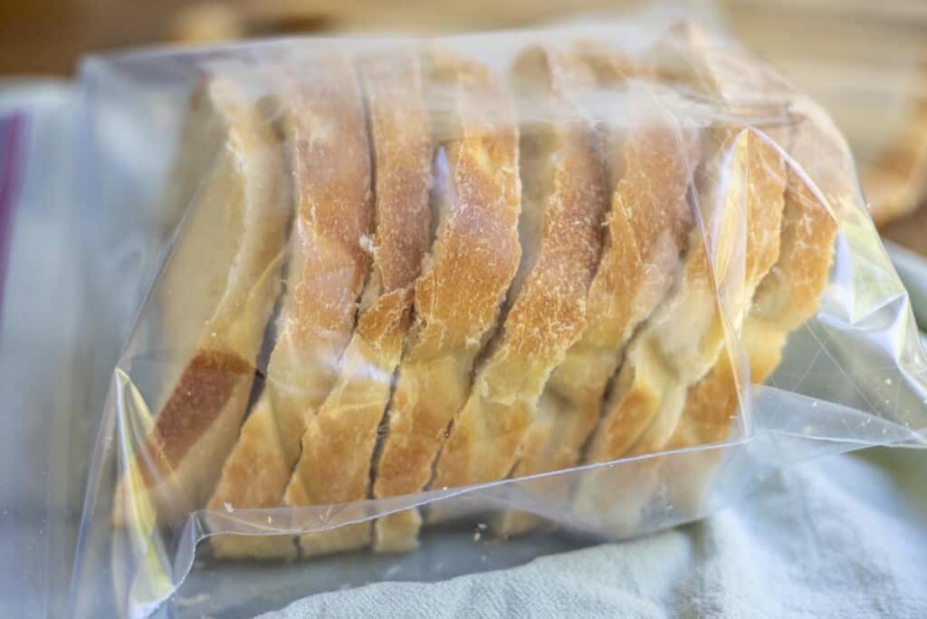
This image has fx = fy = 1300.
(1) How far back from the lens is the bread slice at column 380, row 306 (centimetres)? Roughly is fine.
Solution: 26 cm
